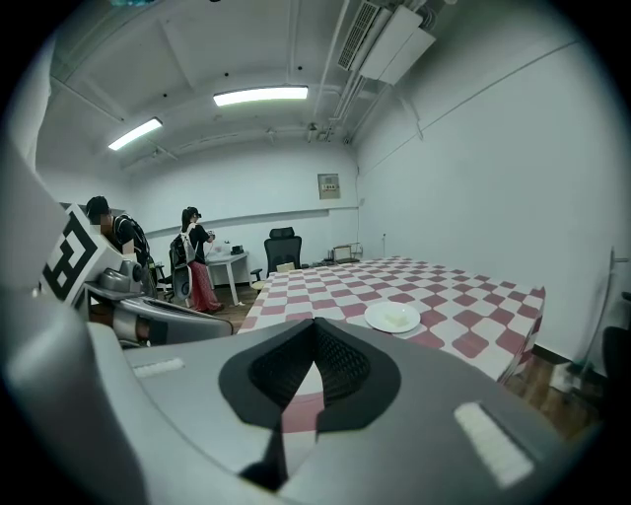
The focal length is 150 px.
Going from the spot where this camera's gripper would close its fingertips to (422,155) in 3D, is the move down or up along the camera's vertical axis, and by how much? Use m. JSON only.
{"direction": "up", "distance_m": 1.157}

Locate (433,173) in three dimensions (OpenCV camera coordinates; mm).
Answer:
(1328, -831, 1315)

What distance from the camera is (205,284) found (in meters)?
1.78

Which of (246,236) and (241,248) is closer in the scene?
(241,248)

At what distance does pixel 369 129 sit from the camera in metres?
2.34

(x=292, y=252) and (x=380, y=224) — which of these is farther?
(x=380, y=224)

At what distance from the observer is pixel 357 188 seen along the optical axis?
315.2cm

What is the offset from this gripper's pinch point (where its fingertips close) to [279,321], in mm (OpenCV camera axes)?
(-102, 172, 308)

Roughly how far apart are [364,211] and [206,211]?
3348 mm

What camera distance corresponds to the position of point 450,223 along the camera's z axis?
1.22 metres

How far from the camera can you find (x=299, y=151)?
2.88m

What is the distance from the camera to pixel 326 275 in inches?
33.33

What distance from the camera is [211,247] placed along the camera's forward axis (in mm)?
2389

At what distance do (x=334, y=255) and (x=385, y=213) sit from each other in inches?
50.21

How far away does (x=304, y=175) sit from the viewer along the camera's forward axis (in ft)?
9.68

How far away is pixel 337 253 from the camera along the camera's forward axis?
9.873ft

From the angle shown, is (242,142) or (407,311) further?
(242,142)

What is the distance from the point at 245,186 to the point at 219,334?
3253 mm

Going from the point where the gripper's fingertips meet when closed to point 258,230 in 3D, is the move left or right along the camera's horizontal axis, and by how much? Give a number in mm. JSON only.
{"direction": "left", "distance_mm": 1180}

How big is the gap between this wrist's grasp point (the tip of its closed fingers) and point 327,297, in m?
0.47

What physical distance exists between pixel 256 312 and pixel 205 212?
3194 millimetres

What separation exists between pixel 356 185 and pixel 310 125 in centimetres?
159.7

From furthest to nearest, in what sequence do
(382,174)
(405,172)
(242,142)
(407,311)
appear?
(242,142) → (382,174) → (405,172) → (407,311)

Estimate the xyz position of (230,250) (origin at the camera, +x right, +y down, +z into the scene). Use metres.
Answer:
(-1.553, 0.061, 2.485)

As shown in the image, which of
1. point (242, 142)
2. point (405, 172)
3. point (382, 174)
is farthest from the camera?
point (242, 142)

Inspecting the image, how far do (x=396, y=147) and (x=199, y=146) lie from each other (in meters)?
3.80

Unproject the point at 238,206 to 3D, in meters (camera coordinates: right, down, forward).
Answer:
(-1.586, -0.820, 2.786)
